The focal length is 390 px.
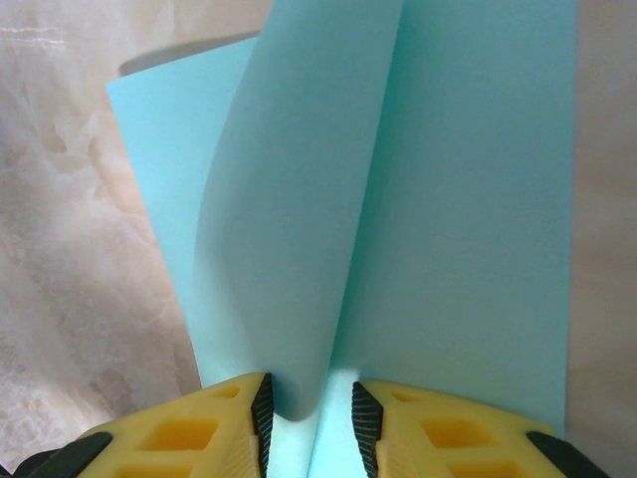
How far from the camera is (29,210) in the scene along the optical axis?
152mm

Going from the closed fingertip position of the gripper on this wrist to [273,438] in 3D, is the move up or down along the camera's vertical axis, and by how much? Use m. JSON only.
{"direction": "down", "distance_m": 0.018}

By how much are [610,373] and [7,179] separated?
19.7 centimetres

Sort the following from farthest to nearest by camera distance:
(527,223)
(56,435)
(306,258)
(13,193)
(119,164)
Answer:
(56,435) → (13,193) → (119,164) → (306,258) → (527,223)

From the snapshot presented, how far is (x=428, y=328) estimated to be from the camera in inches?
2.89

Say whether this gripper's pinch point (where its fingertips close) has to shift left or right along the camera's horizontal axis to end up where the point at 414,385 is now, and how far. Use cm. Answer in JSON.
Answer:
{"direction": "right", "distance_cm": 1.9}

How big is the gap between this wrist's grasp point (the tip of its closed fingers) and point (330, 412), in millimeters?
8

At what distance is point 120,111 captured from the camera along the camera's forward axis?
10.0 centimetres

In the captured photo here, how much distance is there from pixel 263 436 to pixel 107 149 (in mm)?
87

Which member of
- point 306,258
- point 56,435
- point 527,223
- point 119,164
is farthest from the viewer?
point 56,435

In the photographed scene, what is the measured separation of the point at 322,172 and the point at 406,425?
0.154 ft

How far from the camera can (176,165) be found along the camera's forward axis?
96mm

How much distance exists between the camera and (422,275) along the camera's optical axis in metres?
0.070

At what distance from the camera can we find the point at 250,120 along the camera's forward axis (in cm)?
7.8

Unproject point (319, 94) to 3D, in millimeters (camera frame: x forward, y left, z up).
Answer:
(68, 0, 26)

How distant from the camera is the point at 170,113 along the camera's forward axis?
0.297 feet

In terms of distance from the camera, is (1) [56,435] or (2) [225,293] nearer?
(2) [225,293]

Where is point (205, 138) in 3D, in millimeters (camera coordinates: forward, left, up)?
(87, 25, 23)

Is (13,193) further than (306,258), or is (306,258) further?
(13,193)

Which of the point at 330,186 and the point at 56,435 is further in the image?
the point at 56,435

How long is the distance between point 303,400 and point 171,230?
0.057 m

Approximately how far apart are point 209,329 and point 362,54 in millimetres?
83

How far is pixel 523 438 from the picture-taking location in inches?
2.42

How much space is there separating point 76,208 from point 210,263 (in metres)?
0.064

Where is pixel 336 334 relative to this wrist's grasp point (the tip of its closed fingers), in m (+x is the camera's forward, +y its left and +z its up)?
(-0.007, -0.003, 0.015)

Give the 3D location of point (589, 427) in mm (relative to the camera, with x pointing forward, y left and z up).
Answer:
(65, -46, -31)

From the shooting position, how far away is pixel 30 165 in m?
0.138
